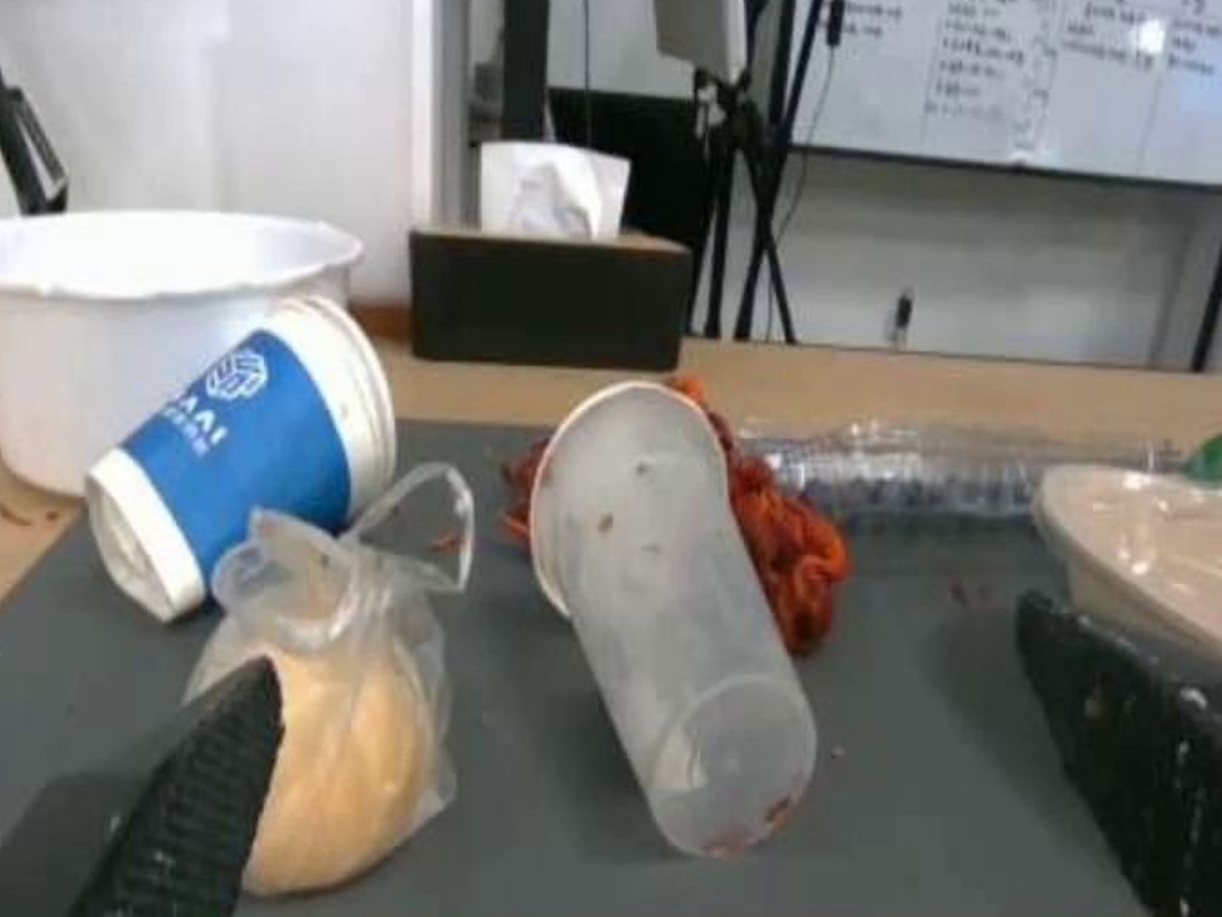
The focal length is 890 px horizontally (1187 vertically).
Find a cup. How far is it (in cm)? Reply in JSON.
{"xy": [662, 643], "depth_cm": 28.6}
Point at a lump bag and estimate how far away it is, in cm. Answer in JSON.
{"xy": [324, 735], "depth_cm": 25.8}
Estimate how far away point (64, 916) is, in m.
0.074
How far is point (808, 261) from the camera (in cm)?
278.8
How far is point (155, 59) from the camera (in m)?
0.743
